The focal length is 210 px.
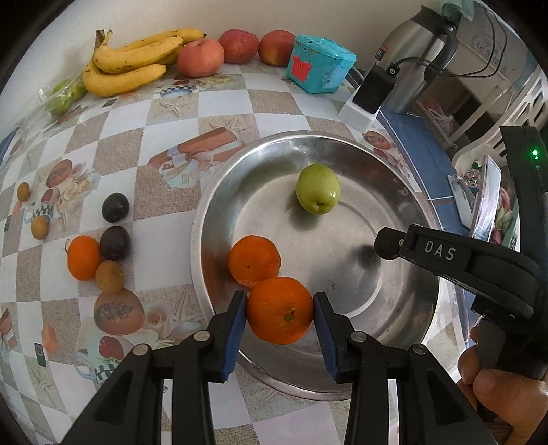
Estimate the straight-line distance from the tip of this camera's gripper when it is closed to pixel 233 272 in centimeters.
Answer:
3.3

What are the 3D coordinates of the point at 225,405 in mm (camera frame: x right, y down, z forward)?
(-39, 125, 121)

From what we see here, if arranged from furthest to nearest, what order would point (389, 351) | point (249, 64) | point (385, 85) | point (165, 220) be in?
point (249, 64), point (385, 85), point (165, 220), point (389, 351)

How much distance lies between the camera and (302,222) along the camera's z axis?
0.604 ft

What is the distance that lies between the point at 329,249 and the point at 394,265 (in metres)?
0.077

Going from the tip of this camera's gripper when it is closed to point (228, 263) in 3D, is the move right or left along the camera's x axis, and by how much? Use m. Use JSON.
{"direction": "left", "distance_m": 0.033}

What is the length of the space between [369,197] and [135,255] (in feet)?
0.768

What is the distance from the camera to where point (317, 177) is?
0.165 meters

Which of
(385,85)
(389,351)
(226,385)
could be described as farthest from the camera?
(385,85)

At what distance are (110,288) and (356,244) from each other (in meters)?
0.215

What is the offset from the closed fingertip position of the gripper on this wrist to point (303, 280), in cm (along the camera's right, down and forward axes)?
(2.1, -0.3, 3.7)

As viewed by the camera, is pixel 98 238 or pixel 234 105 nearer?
pixel 98 238

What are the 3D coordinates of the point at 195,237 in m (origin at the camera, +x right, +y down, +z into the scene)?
(-0.053, -0.003, 0.128)

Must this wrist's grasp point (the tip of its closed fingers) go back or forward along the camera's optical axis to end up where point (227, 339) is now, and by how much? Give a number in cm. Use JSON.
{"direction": "back", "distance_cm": 5.5}

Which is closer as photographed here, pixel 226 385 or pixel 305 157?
pixel 226 385

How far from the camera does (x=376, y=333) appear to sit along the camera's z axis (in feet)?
0.538

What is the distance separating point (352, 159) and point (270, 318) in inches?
7.04

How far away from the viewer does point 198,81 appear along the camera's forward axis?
0.738ft

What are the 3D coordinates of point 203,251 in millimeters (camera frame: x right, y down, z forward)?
(-47, 7, 128)

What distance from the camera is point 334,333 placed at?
0.079 meters

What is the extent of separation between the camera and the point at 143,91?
0.200 meters

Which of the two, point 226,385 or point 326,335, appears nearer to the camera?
point 326,335

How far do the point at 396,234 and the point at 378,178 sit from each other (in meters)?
0.084

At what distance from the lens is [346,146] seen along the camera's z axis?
7.58 inches

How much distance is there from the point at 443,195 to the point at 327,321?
1.080ft

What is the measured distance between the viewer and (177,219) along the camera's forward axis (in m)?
0.161

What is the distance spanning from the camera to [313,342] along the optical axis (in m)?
0.152
